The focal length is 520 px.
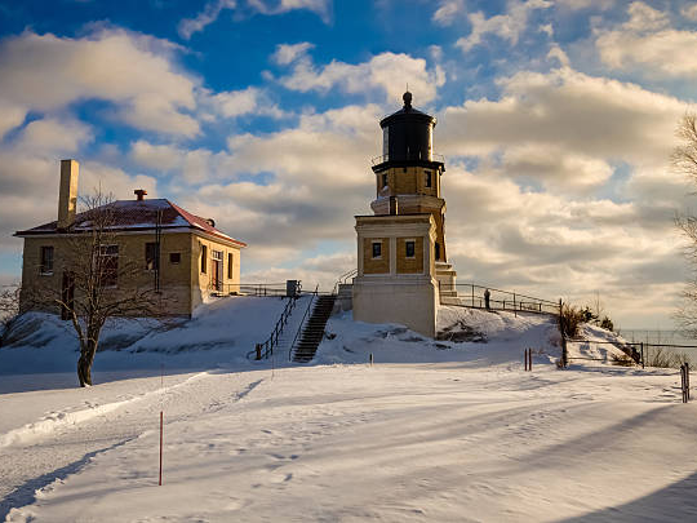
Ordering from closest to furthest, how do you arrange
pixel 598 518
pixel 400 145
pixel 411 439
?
pixel 598 518
pixel 411 439
pixel 400 145

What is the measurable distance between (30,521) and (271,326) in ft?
81.2

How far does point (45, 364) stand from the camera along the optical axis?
28442 millimetres

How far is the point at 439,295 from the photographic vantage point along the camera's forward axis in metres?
36.2

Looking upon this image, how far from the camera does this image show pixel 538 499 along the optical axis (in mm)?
6238

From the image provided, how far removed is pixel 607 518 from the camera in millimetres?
5687

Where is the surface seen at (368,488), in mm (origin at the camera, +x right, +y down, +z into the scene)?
(255, 2879, 6535)

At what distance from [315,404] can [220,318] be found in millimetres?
20388

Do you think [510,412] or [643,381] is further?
[643,381]

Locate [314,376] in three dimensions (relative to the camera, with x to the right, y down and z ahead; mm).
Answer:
(-1278, 4316, 19396)

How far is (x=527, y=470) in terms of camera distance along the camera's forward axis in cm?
739

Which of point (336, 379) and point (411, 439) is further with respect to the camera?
point (336, 379)

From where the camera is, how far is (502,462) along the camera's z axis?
7738 mm

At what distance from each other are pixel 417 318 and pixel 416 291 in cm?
164

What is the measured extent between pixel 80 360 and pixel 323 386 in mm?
10085

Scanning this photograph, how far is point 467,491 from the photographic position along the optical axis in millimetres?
6458

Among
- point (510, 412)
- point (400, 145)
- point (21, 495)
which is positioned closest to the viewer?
point (21, 495)

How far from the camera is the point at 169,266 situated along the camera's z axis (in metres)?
32.8

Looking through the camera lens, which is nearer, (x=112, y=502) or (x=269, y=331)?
(x=112, y=502)

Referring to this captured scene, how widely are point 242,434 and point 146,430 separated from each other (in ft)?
7.56

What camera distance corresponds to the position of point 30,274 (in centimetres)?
3461

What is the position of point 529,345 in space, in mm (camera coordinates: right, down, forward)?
(10103, 4676, 28582)

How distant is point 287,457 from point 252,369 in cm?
1525
